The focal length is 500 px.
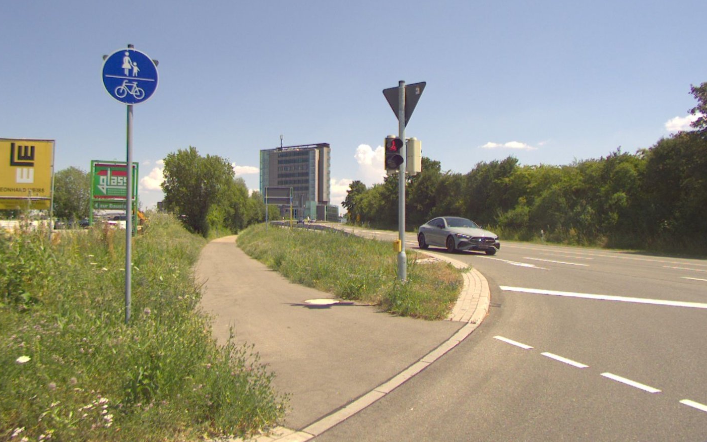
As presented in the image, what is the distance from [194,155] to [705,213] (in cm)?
3701

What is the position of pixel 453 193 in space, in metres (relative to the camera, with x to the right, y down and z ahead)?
(11.77, -3.17, 61.65)

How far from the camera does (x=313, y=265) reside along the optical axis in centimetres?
1275

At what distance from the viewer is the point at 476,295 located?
834cm

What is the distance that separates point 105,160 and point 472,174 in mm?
46017

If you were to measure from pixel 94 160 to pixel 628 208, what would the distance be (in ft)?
115

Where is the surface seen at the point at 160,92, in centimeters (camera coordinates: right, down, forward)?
(-211, -135, 525)

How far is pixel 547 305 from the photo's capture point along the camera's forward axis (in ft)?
27.1

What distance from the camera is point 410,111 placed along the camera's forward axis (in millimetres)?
8943

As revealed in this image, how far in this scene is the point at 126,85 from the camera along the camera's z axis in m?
5.11

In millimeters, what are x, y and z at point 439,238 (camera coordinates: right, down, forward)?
(3479, 699, 21342)

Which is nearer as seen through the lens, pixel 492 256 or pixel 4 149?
pixel 4 149

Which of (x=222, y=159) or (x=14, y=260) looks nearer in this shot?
(x=14, y=260)

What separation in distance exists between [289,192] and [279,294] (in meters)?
29.4

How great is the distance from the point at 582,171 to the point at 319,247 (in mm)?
36751

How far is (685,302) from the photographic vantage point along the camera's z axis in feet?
29.0

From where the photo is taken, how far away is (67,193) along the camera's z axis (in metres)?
65.3

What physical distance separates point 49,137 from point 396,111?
286 inches

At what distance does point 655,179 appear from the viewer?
118 ft

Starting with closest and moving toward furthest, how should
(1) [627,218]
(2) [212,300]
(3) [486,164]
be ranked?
(2) [212,300], (1) [627,218], (3) [486,164]

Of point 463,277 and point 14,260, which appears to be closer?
point 14,260

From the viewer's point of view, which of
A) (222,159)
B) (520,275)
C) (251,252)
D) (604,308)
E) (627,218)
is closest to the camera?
(604,308)

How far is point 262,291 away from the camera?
34.7 ft
